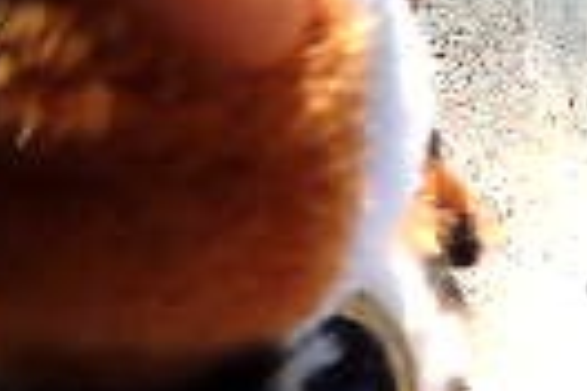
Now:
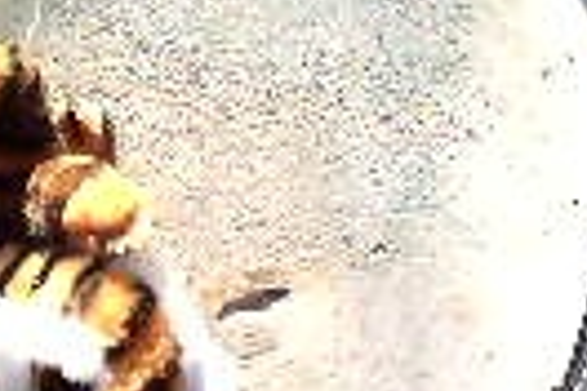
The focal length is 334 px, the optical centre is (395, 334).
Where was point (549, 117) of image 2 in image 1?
[575, 350]
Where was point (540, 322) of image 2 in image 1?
out of view
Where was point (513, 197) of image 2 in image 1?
out of view
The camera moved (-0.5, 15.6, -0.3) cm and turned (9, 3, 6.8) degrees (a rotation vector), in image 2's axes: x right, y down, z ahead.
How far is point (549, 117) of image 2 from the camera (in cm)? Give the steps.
Same point in image 1: (575, 350)
Lens distortion: too large to triangulate
Depth: about 16.9 cm
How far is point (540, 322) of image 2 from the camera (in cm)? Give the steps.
Same point in image 1: out of view, so can't triangulate
Depth: about 18.9 cm
